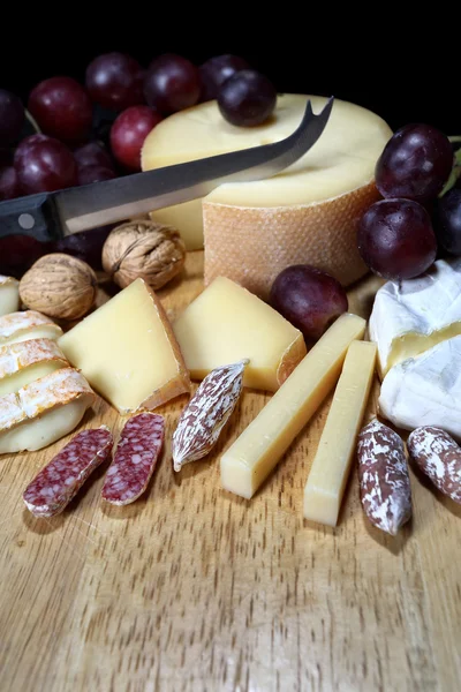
Depth estimate for the walnut shell located at (143,253), please.
around 46.3 centimetres
Could you tell me whether the red grape located at (397,239) would fit into a gap 6 centimetres wide? (yes/no)
yes
For the walnut shell located at (143,253), is its width over 8 centimetres? (yes/no)
no
Please check if the yellow cheese stick located at (288,410)'s width goes beyond 3 centimetres. (yes/no)
no
